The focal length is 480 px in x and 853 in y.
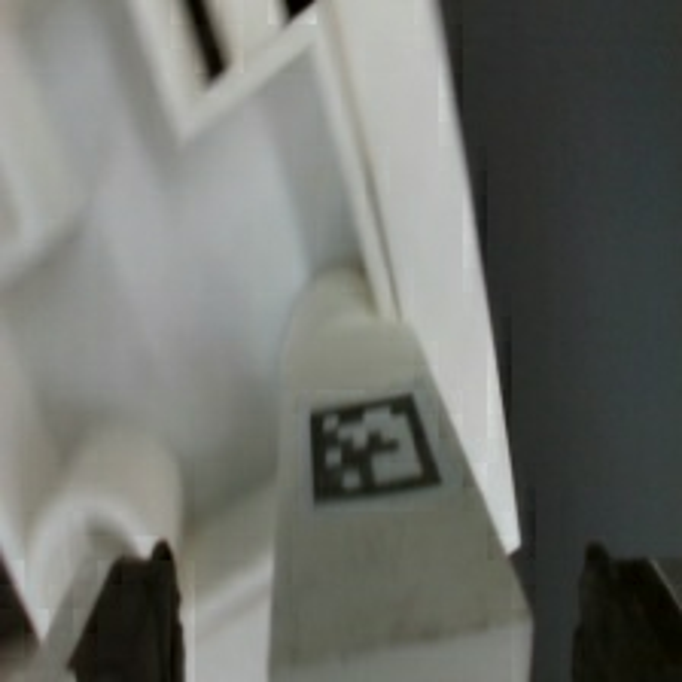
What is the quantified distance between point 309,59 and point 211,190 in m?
0.033

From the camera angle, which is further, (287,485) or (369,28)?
(369,28)

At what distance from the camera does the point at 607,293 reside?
0.507 ft

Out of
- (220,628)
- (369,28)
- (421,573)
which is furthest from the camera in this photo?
(220,628)

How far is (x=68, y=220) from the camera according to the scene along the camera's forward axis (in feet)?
0.386

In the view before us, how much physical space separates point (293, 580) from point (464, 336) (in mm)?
67

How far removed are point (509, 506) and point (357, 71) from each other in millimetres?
77

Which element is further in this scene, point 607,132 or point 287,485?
point 607,132

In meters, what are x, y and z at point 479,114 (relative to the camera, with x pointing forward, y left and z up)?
(0.138, -0.038, 0.036)

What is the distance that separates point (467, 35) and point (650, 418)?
0.100 metres

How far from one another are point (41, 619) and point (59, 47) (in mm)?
81

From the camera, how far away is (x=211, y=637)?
129 mm

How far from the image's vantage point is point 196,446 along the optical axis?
0.477ft

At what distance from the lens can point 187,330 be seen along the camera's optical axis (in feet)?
0.454

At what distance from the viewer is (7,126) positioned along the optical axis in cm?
10.5

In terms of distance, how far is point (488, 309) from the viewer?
15.0 cm

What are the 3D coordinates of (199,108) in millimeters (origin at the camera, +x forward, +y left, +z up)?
(103, 31, 27)

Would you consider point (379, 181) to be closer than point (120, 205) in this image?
Yes

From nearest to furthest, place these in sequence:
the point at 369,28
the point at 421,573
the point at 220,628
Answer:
1. the point at 421,573
2. the point at 369,28
3. the point at 220,628

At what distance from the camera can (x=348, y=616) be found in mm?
61

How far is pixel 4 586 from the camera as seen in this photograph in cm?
14.7

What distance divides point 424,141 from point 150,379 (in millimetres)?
87

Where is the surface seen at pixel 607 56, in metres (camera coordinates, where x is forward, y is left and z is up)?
(0.140, -0.076, 0.046)
